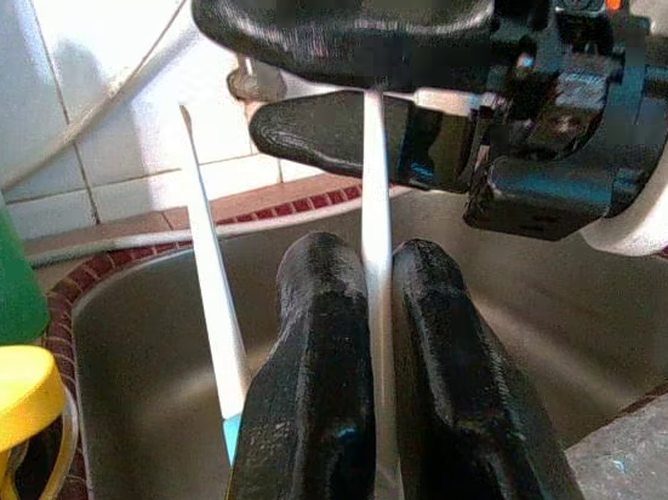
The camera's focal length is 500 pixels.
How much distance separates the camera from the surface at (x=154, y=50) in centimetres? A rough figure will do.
44
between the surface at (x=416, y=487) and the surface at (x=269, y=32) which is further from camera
surface at (x=269, y=32)
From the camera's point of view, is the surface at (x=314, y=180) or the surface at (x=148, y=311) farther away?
surface at (x=314, y=180)
